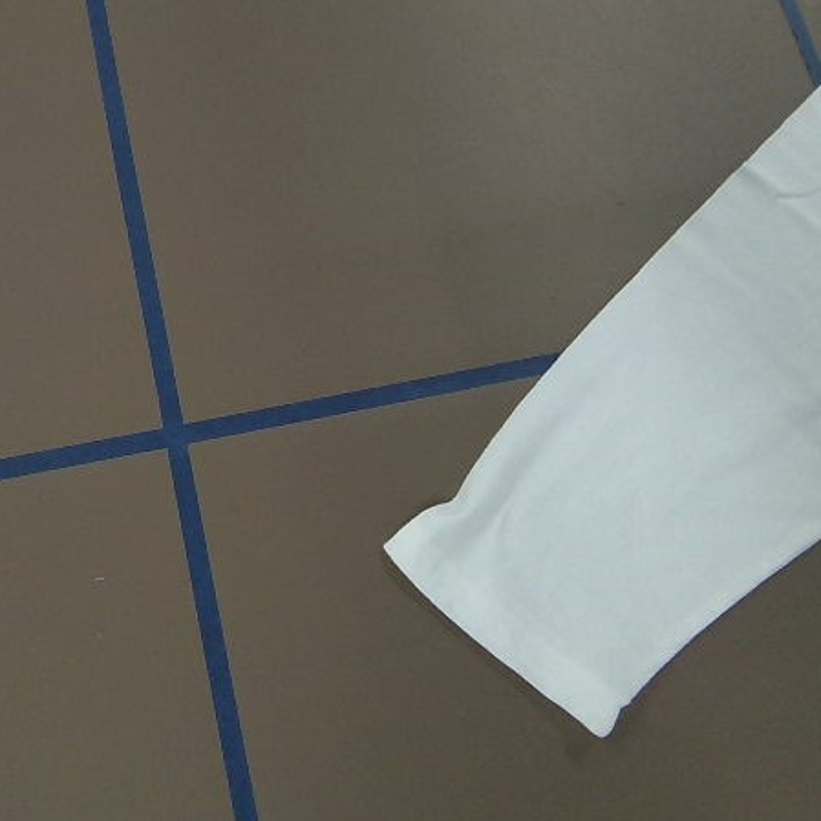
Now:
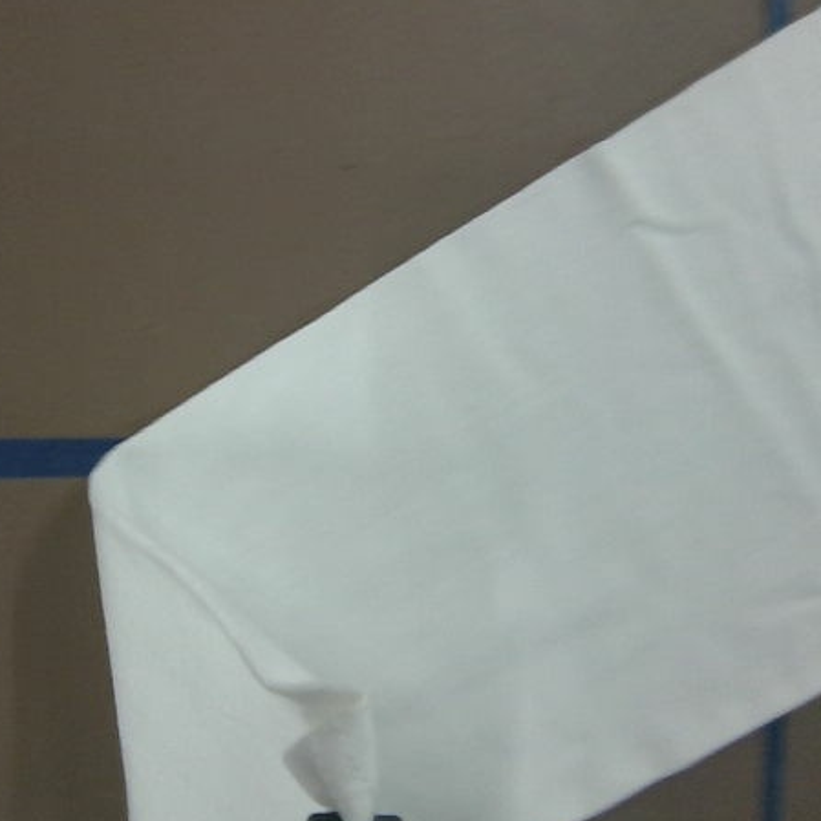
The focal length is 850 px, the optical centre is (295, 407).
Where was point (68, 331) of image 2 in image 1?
[428, 339]
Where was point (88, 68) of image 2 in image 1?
[409, 225]
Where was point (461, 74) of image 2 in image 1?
[572, 192]
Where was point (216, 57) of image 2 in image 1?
[462, 208]
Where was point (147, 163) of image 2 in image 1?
[444, 260]
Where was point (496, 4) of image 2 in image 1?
[580, 158]
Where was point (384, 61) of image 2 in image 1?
[536, 194]
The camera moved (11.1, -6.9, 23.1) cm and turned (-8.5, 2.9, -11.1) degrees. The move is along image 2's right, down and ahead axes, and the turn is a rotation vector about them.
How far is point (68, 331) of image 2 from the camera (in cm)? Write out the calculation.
Match in image 1: (428, 339)
Lens distortion: small
Without the rotation = (428, 339) rotated by (8.5, -2.9, 11.1) degrees = (410, 235)
Disparity in x = 410 - 68 = 342 px
Pixels from centre = 410 - 295 = 115 px
Depth = (focal length * move right - pixels from centre * move ahead) / disparity = (850 * 11.1 - 115 * 23.1) / 342 = (9435 - 2656.5) / 342 = 6778.5 / 342 = 19.8 cm
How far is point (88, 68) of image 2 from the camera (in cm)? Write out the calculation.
Match in image 1: (409, 225)
Lens distortion: small
Without the rotation = (409, 225) rotated by (8.5, -2.9, 11.1) degrees = (416, 113)
Disparity in x = 416 - 88 = 328 px
Pixels from centre = 416 - 295 = 121 px
Depth = (focal length * move right - pixels from centre * move ahead) / disparity = (850 * 11.1 - 121 * 23.1) / 328 = (9435 - 2795.1) / 328 = 6639.9 / 328 = 20.2 cm
